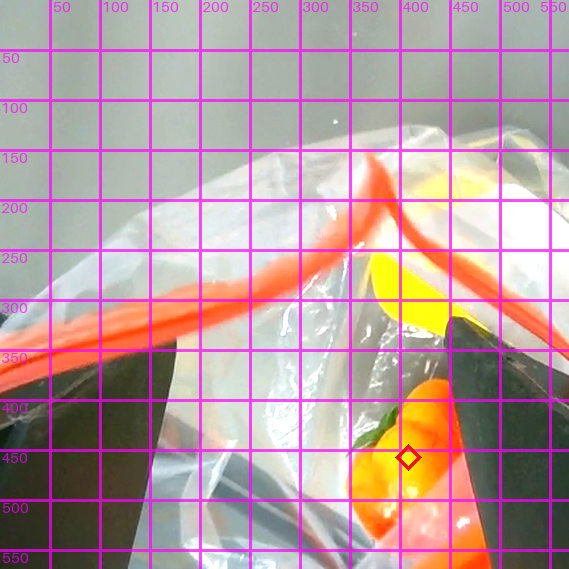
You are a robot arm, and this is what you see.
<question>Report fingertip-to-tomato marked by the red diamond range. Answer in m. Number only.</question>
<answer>0.130</answer>
